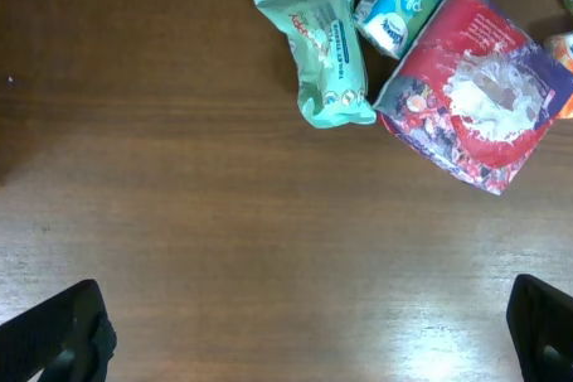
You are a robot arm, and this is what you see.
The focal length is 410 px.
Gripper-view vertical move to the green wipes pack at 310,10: up
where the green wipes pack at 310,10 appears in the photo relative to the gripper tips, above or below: above
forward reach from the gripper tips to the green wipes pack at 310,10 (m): 0.259
